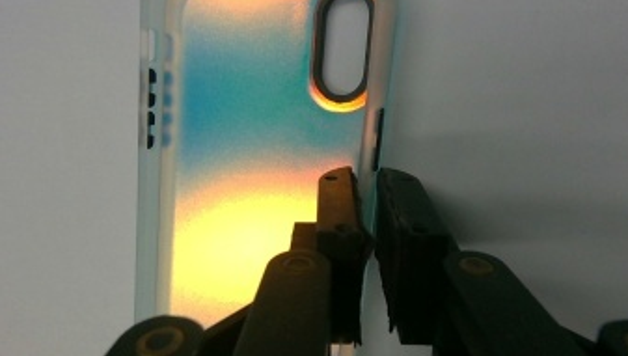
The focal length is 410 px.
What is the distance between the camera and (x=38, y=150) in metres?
0.155

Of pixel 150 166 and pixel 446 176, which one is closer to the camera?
pixel 446 176

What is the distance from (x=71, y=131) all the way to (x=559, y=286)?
0.162m

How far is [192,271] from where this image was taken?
0.451ft

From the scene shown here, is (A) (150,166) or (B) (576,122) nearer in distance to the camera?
(B) (576,122)

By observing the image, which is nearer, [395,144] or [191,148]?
[395,144]

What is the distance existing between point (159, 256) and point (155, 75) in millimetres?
61

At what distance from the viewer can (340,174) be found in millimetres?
101

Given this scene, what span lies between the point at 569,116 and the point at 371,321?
73mm

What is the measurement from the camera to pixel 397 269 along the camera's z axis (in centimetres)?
7.0

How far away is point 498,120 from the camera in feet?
0.316

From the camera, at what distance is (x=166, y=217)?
0.138 m

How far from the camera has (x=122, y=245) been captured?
0.147 m

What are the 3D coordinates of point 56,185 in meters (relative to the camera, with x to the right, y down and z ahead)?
(-0.096, 0.003, 0.154)

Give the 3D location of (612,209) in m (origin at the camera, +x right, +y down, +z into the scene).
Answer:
(0.069, 0.007, 0.091)

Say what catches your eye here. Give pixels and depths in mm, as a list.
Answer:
- phone case (254, 140): 121 mm

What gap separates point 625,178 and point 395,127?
0.176 ft

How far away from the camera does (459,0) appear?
9.5cm
